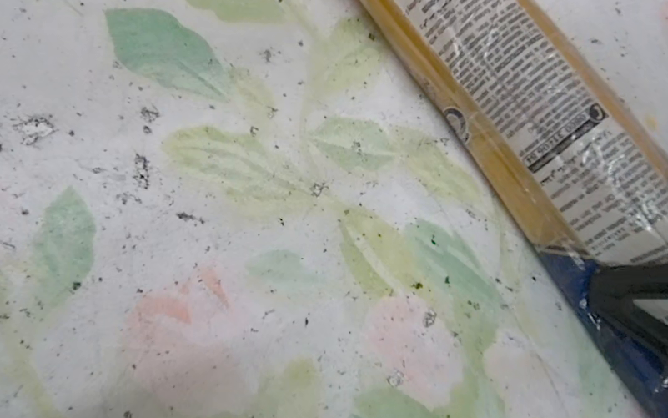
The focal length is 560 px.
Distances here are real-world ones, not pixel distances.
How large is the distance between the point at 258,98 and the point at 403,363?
108 millimetres

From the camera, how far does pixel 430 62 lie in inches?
9.29

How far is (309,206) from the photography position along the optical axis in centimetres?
21.1

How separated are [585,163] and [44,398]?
0.20m

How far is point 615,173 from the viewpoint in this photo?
21.9 centimetres

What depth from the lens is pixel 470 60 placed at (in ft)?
0.76

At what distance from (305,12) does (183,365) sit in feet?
0.49

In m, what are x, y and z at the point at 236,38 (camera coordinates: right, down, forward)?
(-0.040, -0.065, 0.228)

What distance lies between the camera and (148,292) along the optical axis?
0.18 meters

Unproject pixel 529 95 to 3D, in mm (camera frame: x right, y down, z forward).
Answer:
(78, -43, 228)

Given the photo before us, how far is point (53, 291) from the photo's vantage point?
0.17 m

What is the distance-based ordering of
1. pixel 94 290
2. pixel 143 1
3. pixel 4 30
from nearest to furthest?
pixel 94 290 → pixel 4 30 → pixel 143 1

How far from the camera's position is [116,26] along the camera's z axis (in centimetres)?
21.1

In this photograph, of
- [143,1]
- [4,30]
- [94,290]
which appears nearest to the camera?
[94,290]

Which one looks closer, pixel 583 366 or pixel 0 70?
pixel 0 70

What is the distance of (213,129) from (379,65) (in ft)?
0.27

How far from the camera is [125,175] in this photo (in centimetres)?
19.0

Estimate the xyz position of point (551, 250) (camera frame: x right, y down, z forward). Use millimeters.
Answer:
(87, 15, 228)

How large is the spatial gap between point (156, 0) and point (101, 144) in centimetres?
6.5

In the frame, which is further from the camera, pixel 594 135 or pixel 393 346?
pixel 594 135

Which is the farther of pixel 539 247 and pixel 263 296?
pixel 539 247

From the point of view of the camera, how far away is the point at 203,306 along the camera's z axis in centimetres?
18.3

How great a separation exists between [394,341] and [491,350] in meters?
0.04
